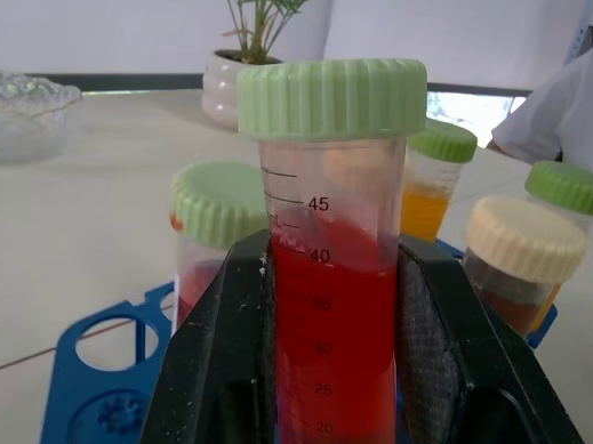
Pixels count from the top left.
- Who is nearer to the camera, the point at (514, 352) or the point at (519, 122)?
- the point at (514, 352)
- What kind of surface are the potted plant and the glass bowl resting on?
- They are resting on a pale, off-white tabletop.
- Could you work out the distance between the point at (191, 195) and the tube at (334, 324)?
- roughly 0.056 m
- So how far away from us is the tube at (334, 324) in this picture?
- roughly 0.083 m
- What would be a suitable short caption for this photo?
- Gripper holding a tube of red liquid
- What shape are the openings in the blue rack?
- Round
